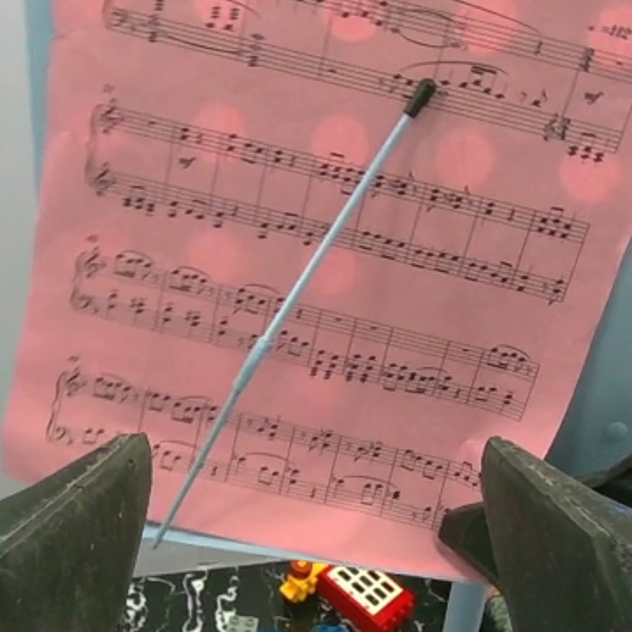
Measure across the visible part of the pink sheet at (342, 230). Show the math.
Physical size ≈ 20.8 cm
Endpoints: (43, 196), (618, 263)
Size in pixels = √((618 − 43)² + (263 − 196)²) = 579 px
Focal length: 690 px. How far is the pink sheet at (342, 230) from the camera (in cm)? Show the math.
Distance from the camera = focal length × physical size ÷ size in pixels = 690 × 20.8 ÷ 579 = 24.8 cm
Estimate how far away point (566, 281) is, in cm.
24.5
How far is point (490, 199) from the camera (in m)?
0.238
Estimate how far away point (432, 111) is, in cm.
23.0
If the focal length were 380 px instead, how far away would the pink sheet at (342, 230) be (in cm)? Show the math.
Distance from the camera = focal length × physical size ÷ size in pixels = 380 × 20.8 ÷ 579 = 13.7 cm
